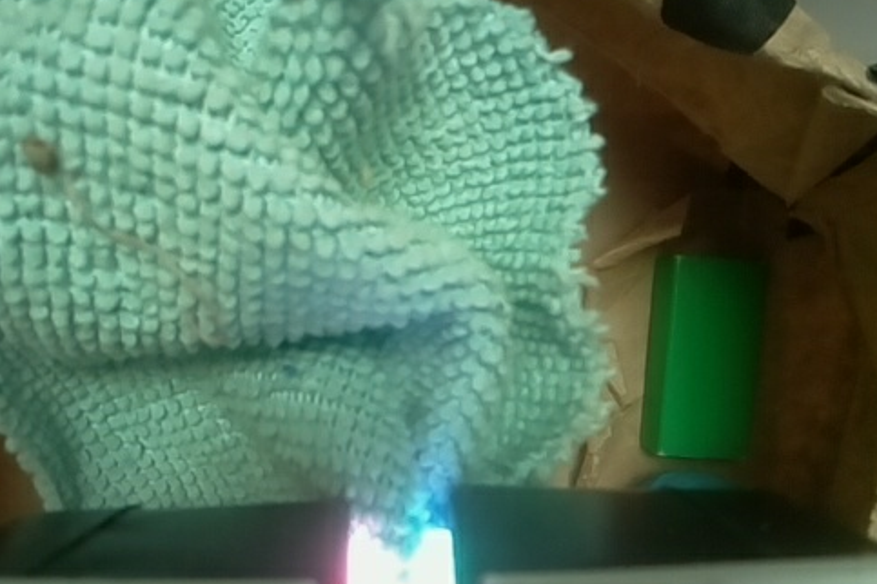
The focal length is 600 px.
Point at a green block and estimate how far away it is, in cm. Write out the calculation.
Pixel: (705, 338)
Endpoints: (695, 457), (712, 258)
Span in pixels = sqrt((712 - 695)^2 + (457 - 258)^2) = 200 px
Real span ≈ 6.2 cm
Depth = focal length * real span / span in pixels = 600 * 6.2 / 200 = 18.6 cm
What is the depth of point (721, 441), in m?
0.182
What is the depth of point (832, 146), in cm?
10.1
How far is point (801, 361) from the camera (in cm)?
17.9
